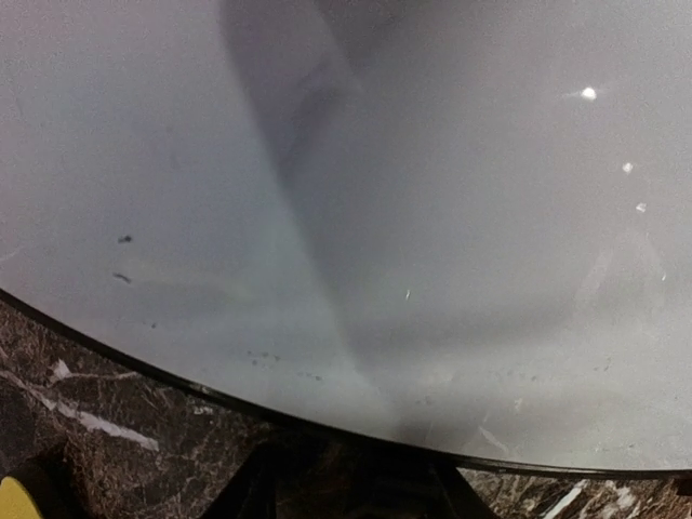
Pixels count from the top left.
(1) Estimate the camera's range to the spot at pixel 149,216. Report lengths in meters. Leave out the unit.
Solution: 0.094
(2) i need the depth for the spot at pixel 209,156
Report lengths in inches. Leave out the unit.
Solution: 3.7
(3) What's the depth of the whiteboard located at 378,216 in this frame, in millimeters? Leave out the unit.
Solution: 93
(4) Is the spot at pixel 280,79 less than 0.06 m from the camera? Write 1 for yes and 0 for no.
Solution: 0
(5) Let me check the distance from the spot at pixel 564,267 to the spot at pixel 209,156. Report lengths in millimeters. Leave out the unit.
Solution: 105
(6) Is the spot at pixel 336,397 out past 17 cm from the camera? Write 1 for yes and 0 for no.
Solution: 0
